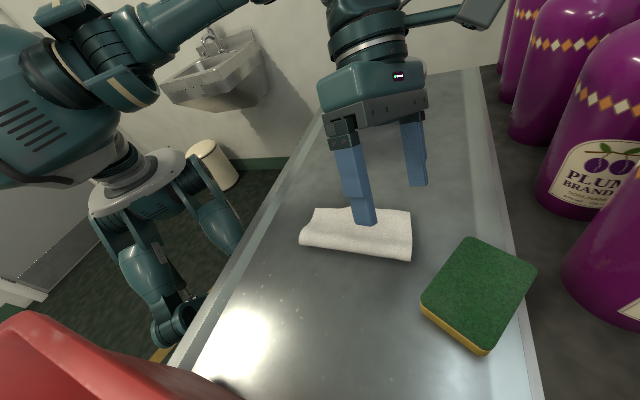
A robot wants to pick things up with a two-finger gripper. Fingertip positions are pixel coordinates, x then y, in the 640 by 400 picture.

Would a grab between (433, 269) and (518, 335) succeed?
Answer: Yes

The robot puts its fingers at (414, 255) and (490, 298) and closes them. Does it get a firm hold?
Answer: No

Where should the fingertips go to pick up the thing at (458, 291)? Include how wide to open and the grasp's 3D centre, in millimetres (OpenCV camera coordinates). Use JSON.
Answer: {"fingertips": [[432, 268], [525, 325]], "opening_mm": 87, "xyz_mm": [156, 96, 240]}

